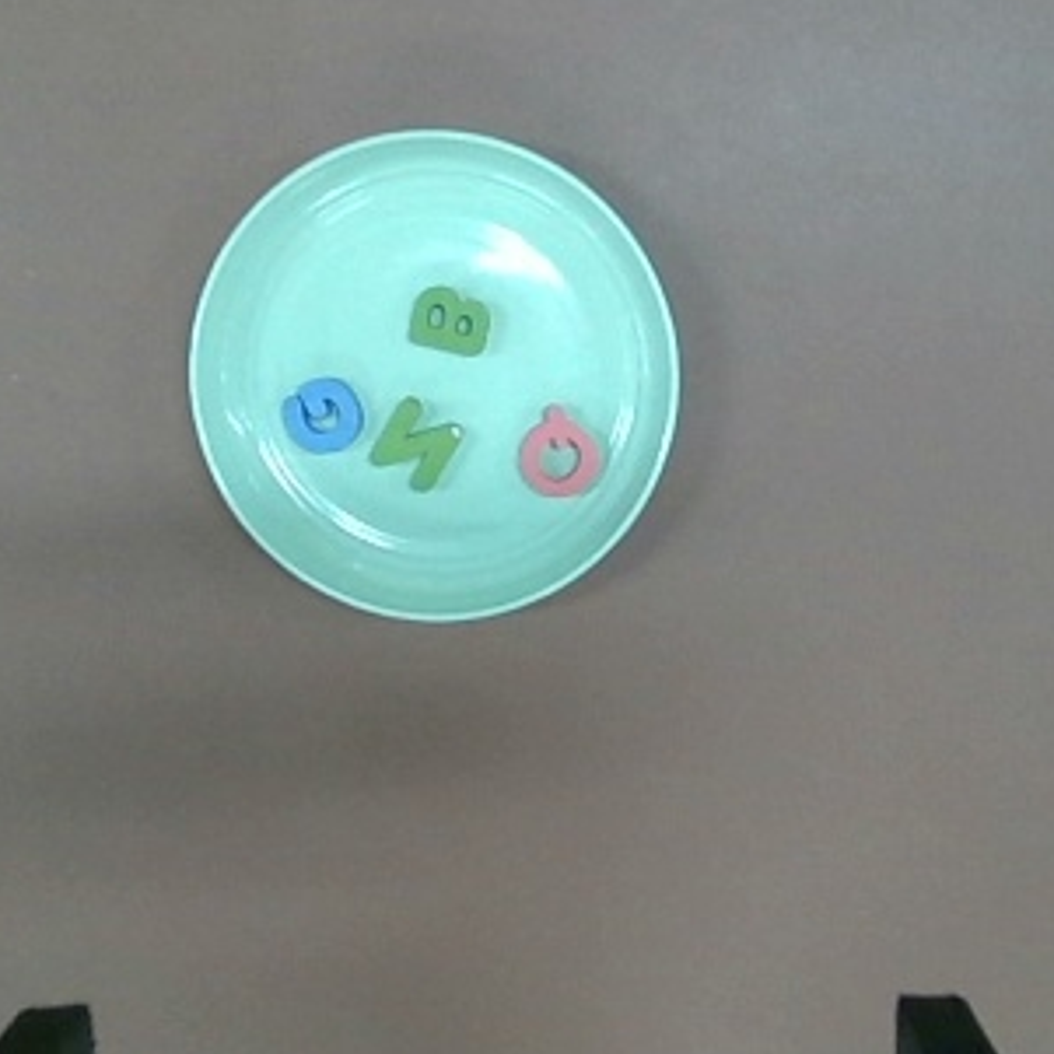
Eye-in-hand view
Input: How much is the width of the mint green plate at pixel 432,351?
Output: Around 19.9 centimetres.
